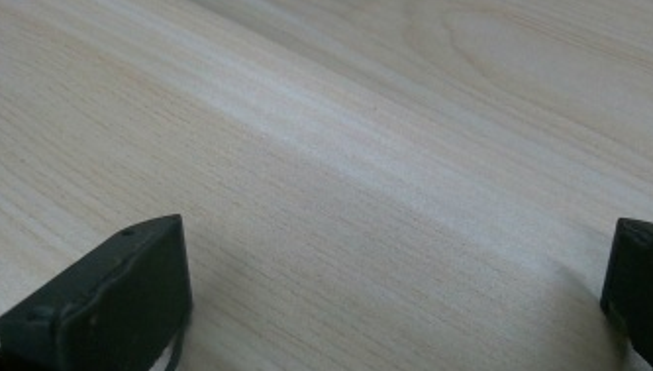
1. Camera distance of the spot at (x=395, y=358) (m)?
The spot at (x=395, y=358) sits about 0.090 meters away.
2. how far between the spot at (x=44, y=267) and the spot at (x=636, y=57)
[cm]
17.6 centimeters or so.
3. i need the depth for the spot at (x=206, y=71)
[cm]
About 13.4 centimeters from the camera.
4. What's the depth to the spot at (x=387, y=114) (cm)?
About 12.2 centimeters from the camera.
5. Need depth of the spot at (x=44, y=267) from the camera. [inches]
Close to 4.1 inches.
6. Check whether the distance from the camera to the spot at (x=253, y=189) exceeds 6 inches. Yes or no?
No
